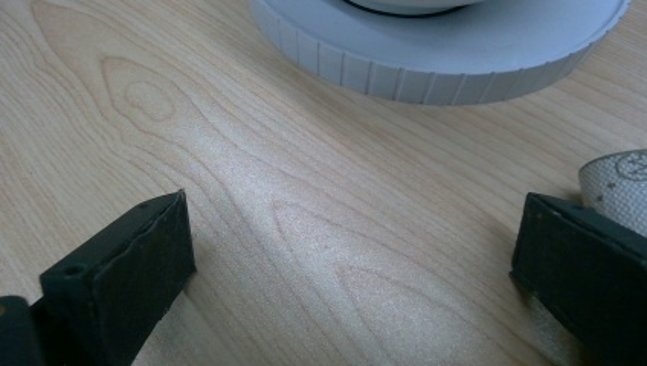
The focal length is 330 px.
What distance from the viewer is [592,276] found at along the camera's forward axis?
6.4cm

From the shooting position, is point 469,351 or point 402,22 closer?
point 469,351

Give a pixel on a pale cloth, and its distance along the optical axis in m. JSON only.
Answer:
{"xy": [618, 189], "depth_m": 0.084}

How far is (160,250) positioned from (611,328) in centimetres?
8.7

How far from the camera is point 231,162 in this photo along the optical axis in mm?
111

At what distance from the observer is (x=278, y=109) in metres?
0.12

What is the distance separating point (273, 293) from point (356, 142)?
56 mm

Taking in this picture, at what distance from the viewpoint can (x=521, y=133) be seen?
115mm

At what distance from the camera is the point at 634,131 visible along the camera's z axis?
0.12 metres

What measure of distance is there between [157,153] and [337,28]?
0.254 feet

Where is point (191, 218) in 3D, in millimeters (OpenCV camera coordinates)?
(-40, 11, 100)

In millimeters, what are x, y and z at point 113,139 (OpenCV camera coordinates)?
(-73, -15, 115)

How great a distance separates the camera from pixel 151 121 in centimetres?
11.9

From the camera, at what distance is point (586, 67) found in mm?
129

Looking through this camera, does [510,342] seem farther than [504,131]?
No

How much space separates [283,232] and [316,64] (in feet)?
0.21

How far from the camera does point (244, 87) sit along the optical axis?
0.12m

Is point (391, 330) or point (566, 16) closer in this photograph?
point (391, 330)
